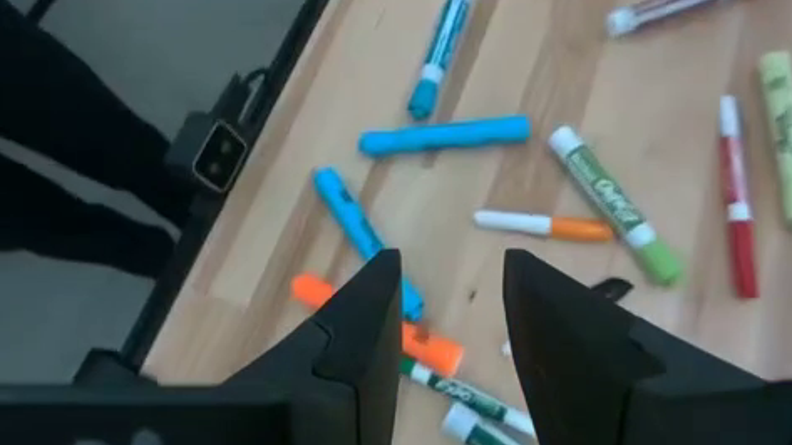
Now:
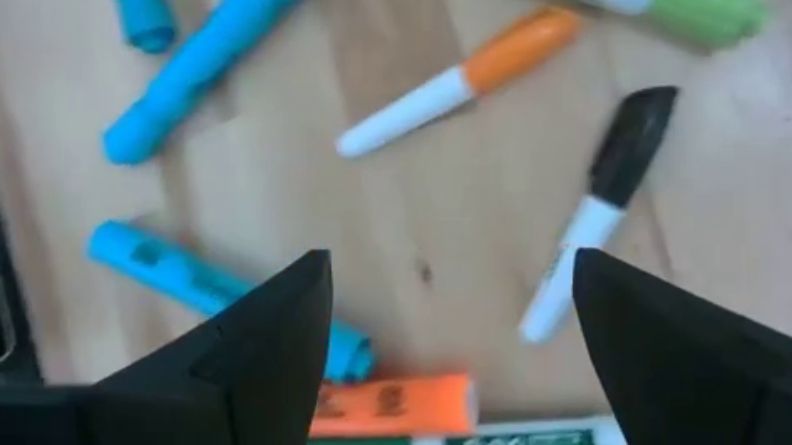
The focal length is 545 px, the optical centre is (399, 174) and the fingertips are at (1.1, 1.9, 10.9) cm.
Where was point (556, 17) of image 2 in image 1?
[602, 227]
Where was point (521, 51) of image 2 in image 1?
[579, 230]
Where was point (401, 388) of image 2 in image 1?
[428, 336]
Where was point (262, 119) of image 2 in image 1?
[442, 178]
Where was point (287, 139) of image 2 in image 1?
[448, 195]
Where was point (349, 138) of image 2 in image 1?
[480, 214]
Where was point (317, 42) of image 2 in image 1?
[492, 165]
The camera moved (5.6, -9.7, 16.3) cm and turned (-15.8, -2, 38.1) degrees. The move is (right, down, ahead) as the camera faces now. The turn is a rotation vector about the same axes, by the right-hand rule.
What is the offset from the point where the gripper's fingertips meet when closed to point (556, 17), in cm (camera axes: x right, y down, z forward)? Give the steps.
Match in image 1: (602, 227)
Lens distortion: small
Corrected for the turn = (602, 227) rotated by (15.8, 2, -38.1) degrees = (571, -66)
Shift in y = -66 - 17 = -83 px
Pixels from centre = -66 - 174 = -240 px
Depth = (focal length * move down - pixels from centre * move ahead) / shift = (545 * (-9.7) - (-240) * 16.3) / (-83) = (-5286.5 - (-3912)) / (-83) = -1374.5 / (-83) = 16.6 cm
Right of the camera = (x - centre x) * depth / focal length = (556 - 399) * 16.6 / 545 = 4.8 cm
Down from the camera = (y - centre y) * depth / focal length = (17 - 174) * 16.6 / 545 = -4.8 cm
Offset = (right, down, depth) - fingertips = (4.8, -4.8, 16.6) - (1.1, 1.9, 10.9) = (3.7, -6.7, 5.7) cm
Is that point where the fingertips would close? no
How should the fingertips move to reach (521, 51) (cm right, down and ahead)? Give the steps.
Match in image 1: (579, 230)
Lens distortion: small
Corrected for the turn = (579, 230) rotated by (15.8, 2, -38.1) degrees = (553, -48)
Shift in y = -48 - 51 = -99 px
Pixels from centre = -48 - 174 = -222 px
Depth = (focal length * move down - pixels from centre * move ahead) / shift = (545 * (-9.7) - (-222) * 16.3) / (-99) = (-5286.5 - (-3618.6)) / (-99) = -1667.9 / (-99) = 16.8 cm
Right of the camera = (x - centre x) * depth / focal length = (521 - 399) * 16.8 / 545 = 3.8 cm
Down from the camera = (y - centre y) * depth / focal length = (51 - 174) * 16.8 / 545 = -3.8 cm
Offset = (right, down, depth) - fingertips = (3.8, -3.8, 16.8) - (1.1, 1.9, 10.9) = (2.7, -5.7, 5.9) cm
Is that point where the fingertips would close? no
